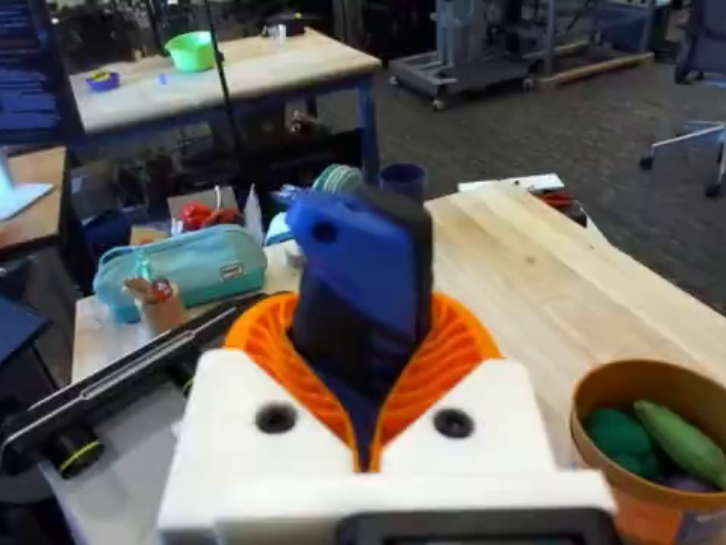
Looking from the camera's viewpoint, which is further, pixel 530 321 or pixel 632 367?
pixel 530 321

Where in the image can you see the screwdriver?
[363, 295]

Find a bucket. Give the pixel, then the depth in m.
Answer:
(667, 439), 0.478 m

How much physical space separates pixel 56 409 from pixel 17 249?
48.16 inches

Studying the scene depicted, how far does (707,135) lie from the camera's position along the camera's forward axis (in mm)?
2878

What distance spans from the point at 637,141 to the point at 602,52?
1.68m

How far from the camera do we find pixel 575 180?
2818 mm

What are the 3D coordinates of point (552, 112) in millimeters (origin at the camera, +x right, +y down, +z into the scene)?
(1223, -1032, 3595)

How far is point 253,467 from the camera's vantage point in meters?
0.10

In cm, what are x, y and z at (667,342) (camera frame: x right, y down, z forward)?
(35.3, 8.2, 65.3)

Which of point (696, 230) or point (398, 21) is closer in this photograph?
point (696, 230)

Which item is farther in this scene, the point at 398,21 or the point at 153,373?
the point at 398,21

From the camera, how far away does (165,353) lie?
0.27 metres

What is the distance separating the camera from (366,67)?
2.24m

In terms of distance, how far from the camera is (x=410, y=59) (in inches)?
173.89

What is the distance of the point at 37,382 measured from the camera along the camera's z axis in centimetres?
143.1

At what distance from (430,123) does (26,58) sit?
2.77 metres

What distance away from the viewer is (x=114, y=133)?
1.99 m

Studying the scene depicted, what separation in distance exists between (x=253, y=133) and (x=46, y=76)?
133.9 centimetres
